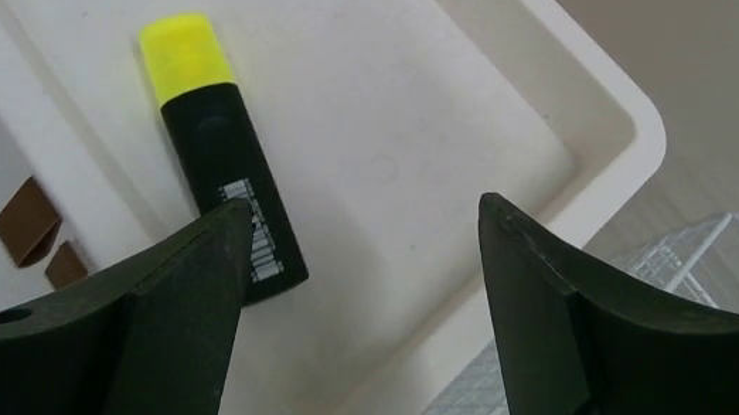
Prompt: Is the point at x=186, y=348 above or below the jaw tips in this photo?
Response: In the photo, the point at x=186, y=348 is below the jaw tips.

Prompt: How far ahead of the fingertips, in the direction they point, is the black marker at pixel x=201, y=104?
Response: Roughly 4.8 centimeters.

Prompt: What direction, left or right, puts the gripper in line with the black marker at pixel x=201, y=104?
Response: Easy: left.

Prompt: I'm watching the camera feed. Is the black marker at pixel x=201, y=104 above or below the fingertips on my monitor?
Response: In the photo, the black marker at pixel x=201, y=104 is above the fingertips.

